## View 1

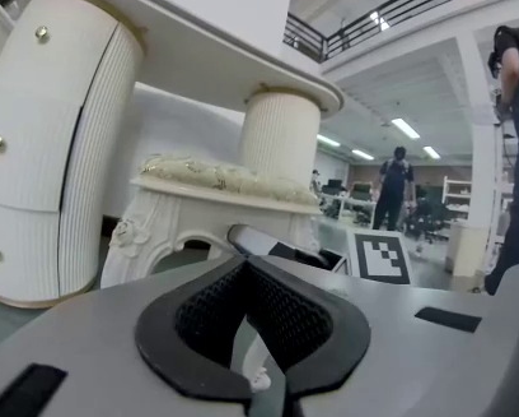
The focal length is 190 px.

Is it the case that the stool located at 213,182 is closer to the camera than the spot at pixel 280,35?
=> yes
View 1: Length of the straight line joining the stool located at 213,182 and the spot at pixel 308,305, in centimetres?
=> 15.2
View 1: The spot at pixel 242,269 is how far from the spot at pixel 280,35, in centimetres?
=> 107.8
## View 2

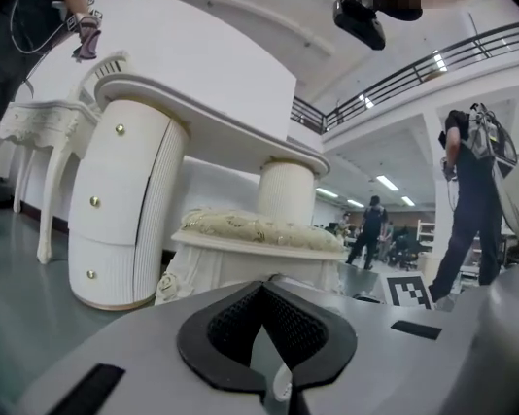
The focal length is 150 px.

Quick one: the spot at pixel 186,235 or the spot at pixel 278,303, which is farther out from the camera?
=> spot at pixel 186,235
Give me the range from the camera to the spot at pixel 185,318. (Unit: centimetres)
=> 6.0
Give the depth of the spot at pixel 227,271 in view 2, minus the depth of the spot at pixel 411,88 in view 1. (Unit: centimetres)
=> -221.1
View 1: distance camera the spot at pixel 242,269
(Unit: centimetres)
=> 10.8
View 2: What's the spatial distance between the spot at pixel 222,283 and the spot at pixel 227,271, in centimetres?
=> 1.5
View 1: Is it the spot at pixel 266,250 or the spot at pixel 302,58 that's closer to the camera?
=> spot at pixel 266,250
